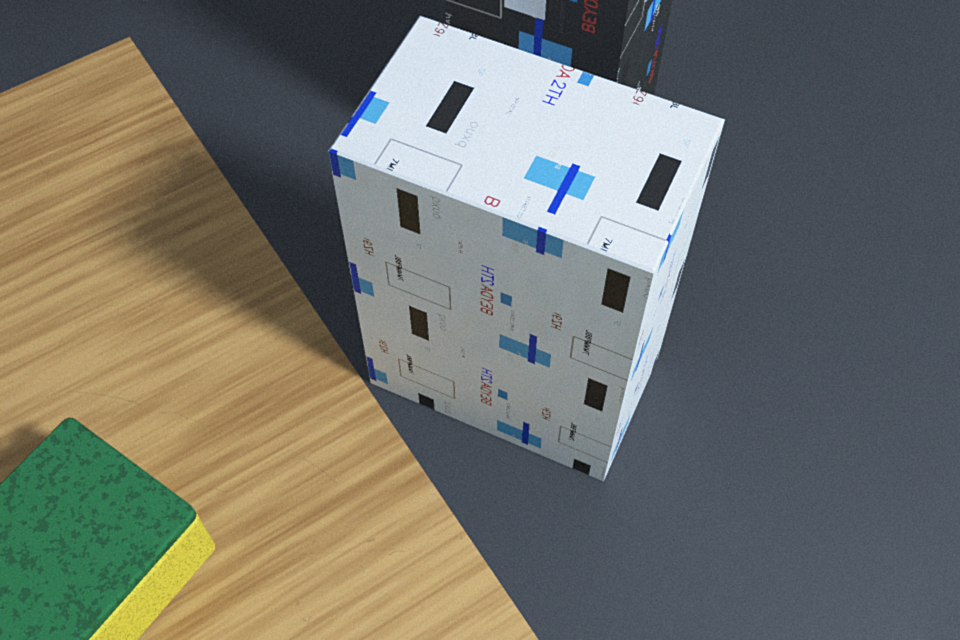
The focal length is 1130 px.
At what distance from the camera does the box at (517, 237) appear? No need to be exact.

33 centimeters

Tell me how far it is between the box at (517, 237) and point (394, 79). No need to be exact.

7 centimeters

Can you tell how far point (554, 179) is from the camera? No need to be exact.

33 centimeters

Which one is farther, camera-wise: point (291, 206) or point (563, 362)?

point (291, 206)

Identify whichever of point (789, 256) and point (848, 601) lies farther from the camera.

point (789, 256)

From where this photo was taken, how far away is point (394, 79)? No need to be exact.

35 centimeters

